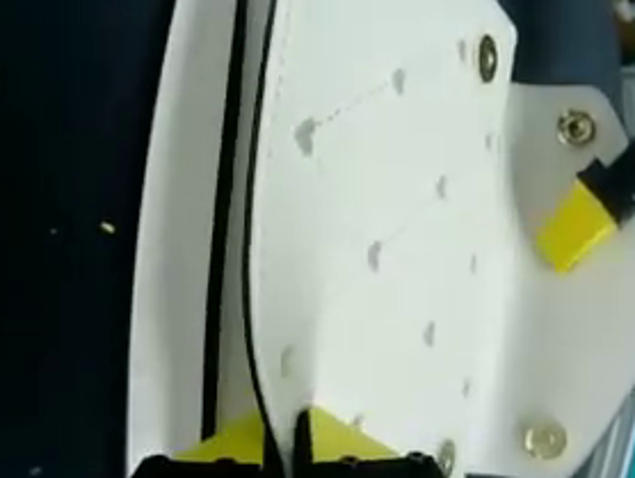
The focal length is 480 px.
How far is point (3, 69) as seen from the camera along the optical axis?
0.103m

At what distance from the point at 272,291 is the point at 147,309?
0.053 m

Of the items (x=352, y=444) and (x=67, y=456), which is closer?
(x=352, y=444)

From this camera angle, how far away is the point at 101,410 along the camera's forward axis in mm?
124

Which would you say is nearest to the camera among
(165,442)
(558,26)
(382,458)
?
(382,458)

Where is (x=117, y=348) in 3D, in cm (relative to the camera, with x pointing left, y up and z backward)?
(5.7, -3.2, -12.9)

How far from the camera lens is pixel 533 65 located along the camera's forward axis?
30.0 cm

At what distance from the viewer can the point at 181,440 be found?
0.429ft

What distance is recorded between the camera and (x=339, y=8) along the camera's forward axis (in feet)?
0.368

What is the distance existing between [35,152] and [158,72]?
0.145ft

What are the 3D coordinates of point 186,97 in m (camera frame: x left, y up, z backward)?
(0.039, 0.042, -0.136)

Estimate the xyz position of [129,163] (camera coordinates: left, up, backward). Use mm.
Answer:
(53, 21, -129)

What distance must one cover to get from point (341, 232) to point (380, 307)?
0.092 feet

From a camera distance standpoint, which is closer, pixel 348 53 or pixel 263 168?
pixel 263 168

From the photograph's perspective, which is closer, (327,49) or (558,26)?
(327,49)

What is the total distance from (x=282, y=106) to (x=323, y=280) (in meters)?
0.041

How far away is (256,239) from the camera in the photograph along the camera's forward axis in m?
0.093

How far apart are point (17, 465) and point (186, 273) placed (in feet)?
0.251

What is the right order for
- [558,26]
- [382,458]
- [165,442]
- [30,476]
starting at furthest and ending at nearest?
[558,26] > [165,442] > [30,476] > [382,458]

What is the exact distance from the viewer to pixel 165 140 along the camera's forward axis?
0.133 metres

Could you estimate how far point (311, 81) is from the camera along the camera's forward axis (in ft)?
0.348

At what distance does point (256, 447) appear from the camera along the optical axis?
8.6cm

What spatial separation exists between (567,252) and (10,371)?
0.701ft
